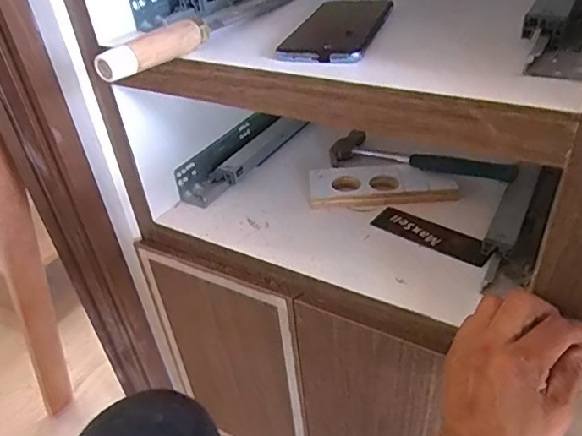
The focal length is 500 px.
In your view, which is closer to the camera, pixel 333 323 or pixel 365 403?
pixel 333 323

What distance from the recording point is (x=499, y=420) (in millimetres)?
337

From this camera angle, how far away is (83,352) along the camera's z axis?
1.110 meters

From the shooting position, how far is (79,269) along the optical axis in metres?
0.702

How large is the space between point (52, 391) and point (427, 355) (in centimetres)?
71.4

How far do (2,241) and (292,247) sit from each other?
0.422 m

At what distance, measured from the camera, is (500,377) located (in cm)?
33.8

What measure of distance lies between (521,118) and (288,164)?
0.403 metres

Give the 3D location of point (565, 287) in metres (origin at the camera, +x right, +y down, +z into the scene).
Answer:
(0.202, 0.051, 0.366)

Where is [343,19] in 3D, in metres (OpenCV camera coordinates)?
(0.051, -0.194, 0.484)

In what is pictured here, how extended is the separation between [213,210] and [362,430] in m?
0.321

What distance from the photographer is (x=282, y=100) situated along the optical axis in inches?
16.04

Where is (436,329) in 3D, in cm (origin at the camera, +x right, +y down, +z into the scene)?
(13.4, 10.4, 46.0)

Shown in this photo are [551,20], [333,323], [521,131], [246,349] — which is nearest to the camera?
[521,131]

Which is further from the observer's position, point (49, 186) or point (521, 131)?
point (49, 186)

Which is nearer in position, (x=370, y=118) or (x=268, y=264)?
(x=370, y=118)

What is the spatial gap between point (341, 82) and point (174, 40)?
0.474ft

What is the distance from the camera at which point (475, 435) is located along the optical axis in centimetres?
34.9

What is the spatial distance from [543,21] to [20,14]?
0.519 meters

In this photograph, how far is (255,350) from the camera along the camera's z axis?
0.682 m

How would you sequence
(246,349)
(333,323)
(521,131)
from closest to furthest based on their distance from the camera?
1. (521,131)
2. (333,323)
3. (246,349)

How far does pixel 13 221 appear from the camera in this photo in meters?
0.676

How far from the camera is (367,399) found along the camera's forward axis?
555 millimetres
